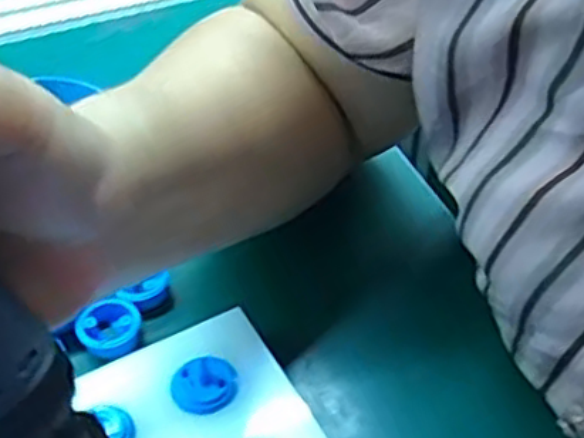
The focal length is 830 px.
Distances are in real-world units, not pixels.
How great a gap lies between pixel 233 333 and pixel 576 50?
18.7 centimetres

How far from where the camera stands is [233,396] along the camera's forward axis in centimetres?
33.4

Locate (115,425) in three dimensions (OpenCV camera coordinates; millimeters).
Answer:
(-67, 80, 323)

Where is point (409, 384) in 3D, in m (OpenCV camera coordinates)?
(0.053, 0.074, 0.363)

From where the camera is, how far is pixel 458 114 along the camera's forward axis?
0.323m

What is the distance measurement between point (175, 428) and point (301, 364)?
68mm

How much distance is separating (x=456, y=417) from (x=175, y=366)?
0.123 metres

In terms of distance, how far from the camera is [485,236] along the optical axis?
11.78 inches

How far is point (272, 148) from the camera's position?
1.084ft

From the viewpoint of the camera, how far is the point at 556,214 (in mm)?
263

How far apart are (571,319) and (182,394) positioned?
0.155 meters

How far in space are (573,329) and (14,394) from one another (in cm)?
17.7

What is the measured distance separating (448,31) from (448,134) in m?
0.060

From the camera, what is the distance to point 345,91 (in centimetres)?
37.4

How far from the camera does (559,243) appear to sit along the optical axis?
0.266m

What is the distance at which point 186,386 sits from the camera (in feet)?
1.099

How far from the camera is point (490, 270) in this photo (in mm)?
303

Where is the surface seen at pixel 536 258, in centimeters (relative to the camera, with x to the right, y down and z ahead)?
(8.3, 1.3, 27.6)
